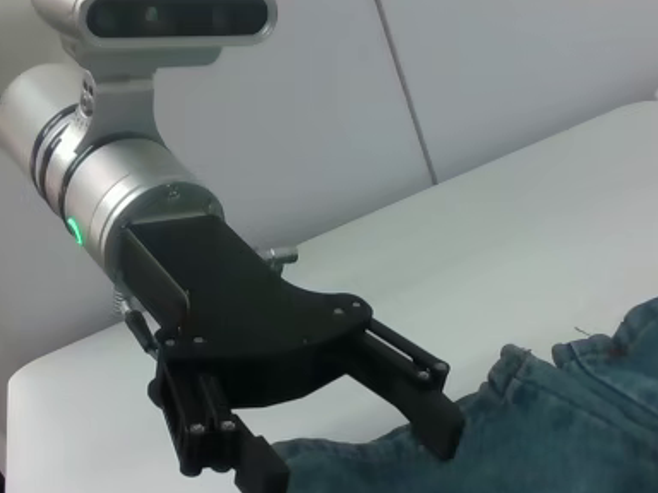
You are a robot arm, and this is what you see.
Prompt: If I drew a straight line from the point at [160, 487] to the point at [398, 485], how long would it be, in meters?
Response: Around 0.151 m.

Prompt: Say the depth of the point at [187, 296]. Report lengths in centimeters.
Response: About 37.2 cm.

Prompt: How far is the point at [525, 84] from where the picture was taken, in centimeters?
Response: About 88.0 cm from the camera.

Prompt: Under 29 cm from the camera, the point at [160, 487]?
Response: No.

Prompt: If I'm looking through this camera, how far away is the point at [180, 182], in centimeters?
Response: It's about 42.9 cm away.

